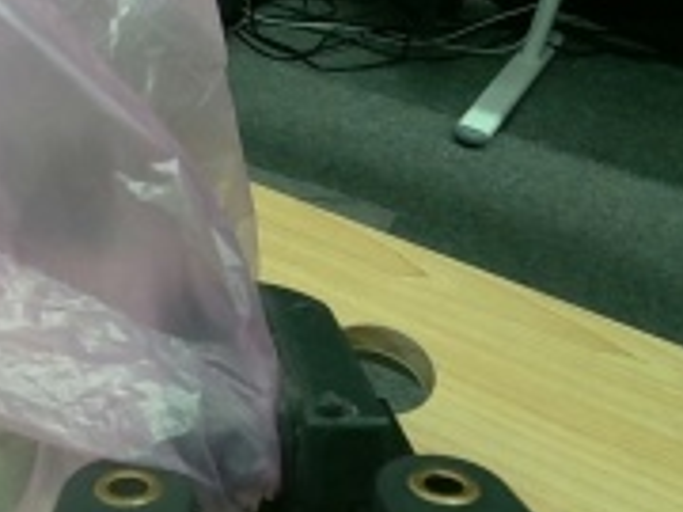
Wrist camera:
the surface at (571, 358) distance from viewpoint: 381 mm
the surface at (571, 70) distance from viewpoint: 1954 mm
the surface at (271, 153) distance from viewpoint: 1594 mm
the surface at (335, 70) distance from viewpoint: 1843 mm
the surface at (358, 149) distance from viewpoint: 1641 mm
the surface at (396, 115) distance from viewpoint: 1738 mm
